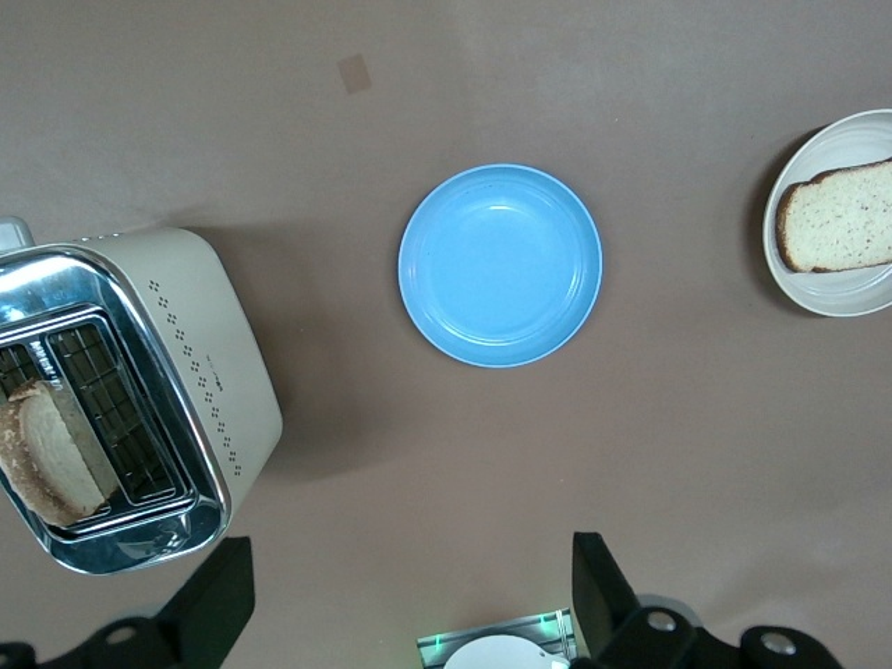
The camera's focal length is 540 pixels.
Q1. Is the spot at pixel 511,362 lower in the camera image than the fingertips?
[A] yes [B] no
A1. [B]

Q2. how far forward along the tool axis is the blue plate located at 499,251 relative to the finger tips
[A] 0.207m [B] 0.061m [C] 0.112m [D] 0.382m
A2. [D]

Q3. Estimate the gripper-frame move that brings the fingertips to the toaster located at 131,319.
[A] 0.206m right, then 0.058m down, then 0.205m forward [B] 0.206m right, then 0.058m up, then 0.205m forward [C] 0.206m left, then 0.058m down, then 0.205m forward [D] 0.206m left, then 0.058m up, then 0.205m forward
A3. [D]

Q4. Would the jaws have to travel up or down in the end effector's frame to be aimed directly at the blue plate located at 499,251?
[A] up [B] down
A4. [A]

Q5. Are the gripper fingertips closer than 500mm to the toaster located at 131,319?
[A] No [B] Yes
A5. [B]

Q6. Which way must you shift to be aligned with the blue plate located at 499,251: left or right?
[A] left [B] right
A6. [B]

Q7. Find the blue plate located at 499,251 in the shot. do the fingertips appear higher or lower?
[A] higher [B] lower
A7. [B]

